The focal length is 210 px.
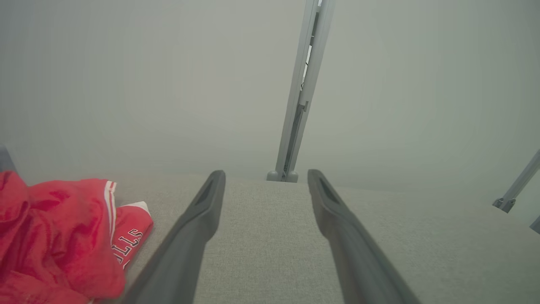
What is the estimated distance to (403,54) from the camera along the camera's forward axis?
1.970ft

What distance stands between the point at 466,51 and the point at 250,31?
0.65m

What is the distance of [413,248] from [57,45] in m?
0.96

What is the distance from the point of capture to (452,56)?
60.4 cm

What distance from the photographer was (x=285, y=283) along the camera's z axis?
249 millimetres

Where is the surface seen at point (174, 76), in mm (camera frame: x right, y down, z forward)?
(-279, -249, 590)

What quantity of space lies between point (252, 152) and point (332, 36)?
0.42 metres

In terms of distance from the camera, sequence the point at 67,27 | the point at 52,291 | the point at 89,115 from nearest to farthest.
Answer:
the point at 52,291, the point at 67,27, the point at 89,115

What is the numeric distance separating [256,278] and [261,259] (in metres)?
0.03

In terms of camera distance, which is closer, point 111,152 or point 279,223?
point 279,223

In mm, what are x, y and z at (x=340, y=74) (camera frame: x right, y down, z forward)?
(213, -267, 624)

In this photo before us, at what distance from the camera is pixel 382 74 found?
62.7 centimetres

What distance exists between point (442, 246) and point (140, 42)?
83.0cm

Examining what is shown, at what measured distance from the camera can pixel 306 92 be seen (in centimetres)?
64.8

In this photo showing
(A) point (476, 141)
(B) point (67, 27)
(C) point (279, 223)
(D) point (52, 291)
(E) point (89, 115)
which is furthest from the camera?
(A) point (476, 141)

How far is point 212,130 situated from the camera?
26.49 inches

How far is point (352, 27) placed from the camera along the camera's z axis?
22.29 inches

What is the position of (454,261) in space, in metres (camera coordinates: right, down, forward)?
(0.299, 0.161, 0.323)

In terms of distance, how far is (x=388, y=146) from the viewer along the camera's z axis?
0.74 meters

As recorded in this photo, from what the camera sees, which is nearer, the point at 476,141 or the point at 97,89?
the point at 97,89

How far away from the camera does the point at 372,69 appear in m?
0.62

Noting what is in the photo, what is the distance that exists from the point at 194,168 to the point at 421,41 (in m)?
0.82

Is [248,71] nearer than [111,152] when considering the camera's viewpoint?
Yes
